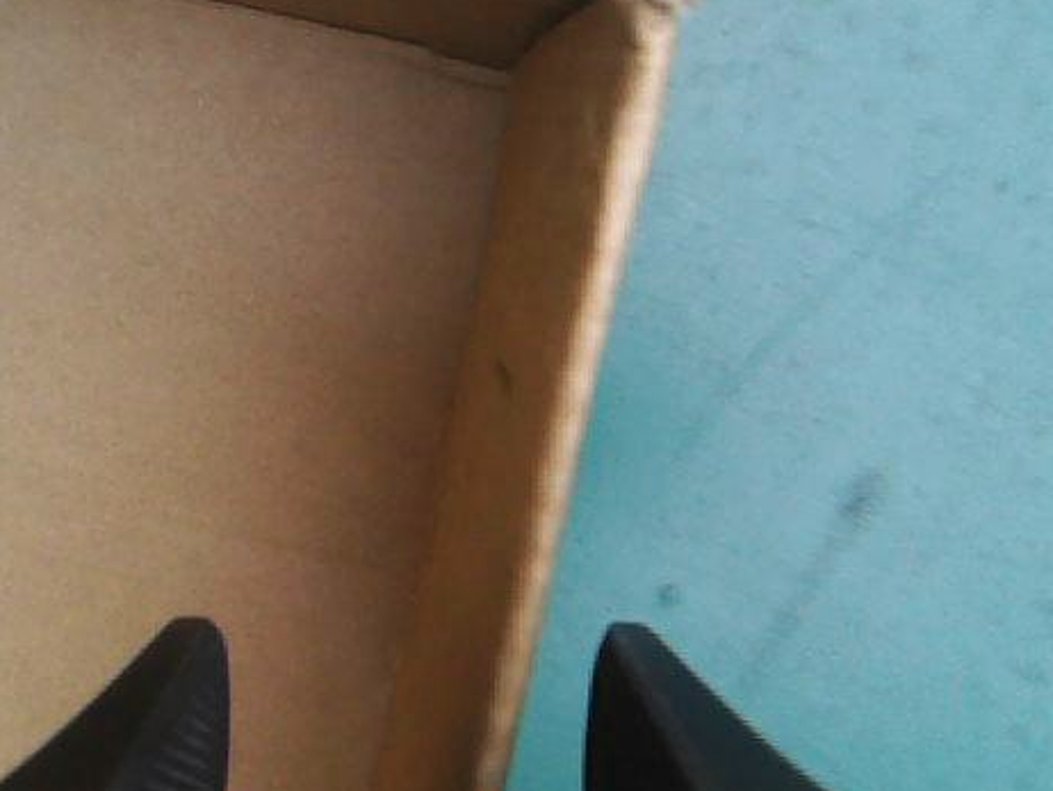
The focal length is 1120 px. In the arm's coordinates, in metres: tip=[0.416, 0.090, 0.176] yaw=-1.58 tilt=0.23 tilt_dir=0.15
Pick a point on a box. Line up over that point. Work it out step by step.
Box: at (140, 265)
Going straight down, the gripper lands at: (417, 524)
Error right in the image ≈ -0.049 m
Error up in the image ≈ 0.045 m
Image right, in the arm's axes = (cos(yaw), sin(yaw)) = (cos(-1.58), sin(-1.58)) = (-0.009, -1.000)
Image up, in the arm's axes = (-sin(yaw), cos(yaw)) = (1.000, -0.009)
Move = error right * image right + error up * image up = -0.049 * (-0.009, -1.000) + 0.045 * (1.000, -0.009) = (0.045, 0.049) m
Goal = tip + move = (0.416, 0.090) + (0.045, 0.049) = (0.461, 0.139) m
Length of the move = sqrt(0.045^2 + 0.049^2) = 0.067 m
Lined up already (within 0.02 m)? 0.067 >= 0.02, so no
